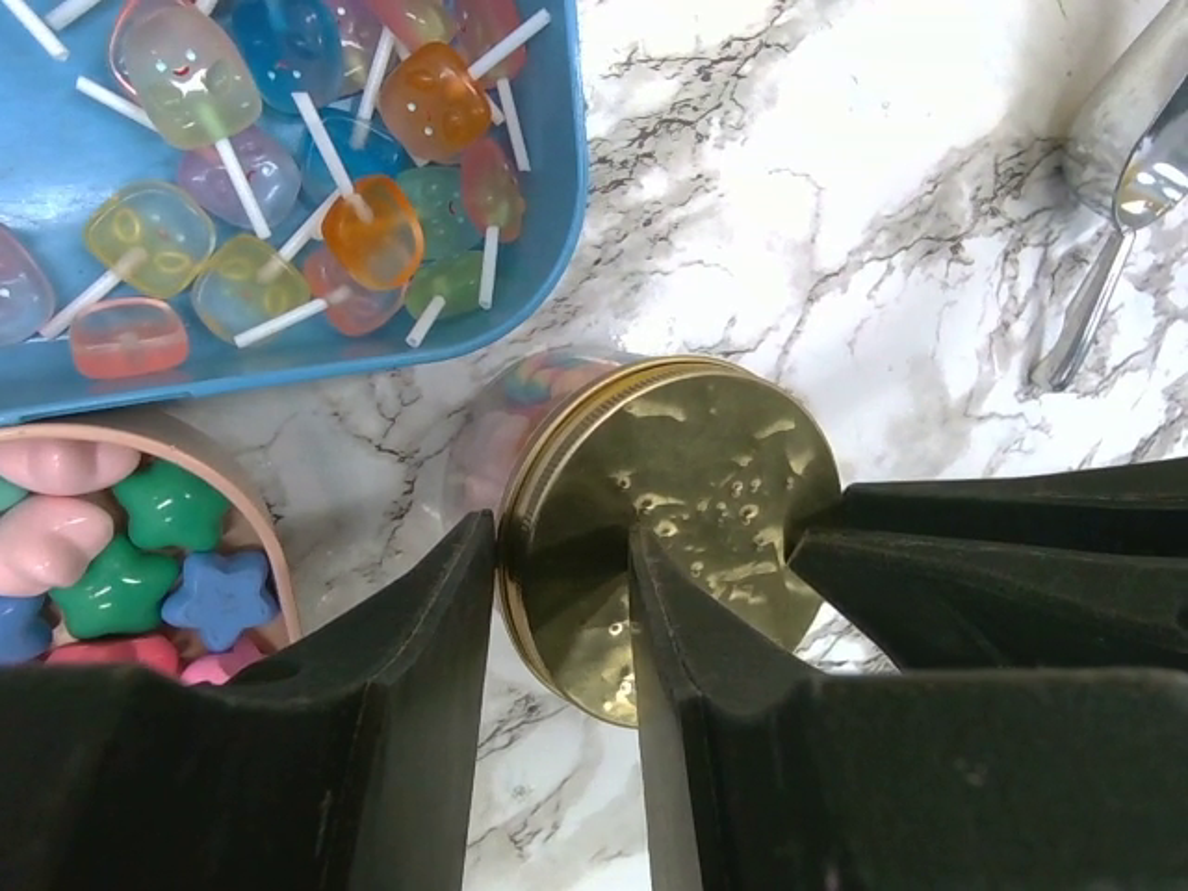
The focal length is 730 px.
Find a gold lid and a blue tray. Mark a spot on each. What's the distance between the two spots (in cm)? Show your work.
Gold lid: at (687, 446), depth ≈ 15.0 cm
Blue tray: at (67, 149), depth ≈ 13.9 cm
Offset across the image ≈ 13.4 cm
Depth offset = 15.0 - 13.9 = 1.1 cm
Straight-line distance = sqrt(offset across the image^2 + depth offset^2) = sqrt(13.4^2 + 1.1^2) = 13.4 cm
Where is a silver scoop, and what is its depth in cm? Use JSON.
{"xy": [1127, 138], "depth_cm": 24.4}
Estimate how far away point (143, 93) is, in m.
0.134
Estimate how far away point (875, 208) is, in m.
0.246
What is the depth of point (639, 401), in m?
0.143
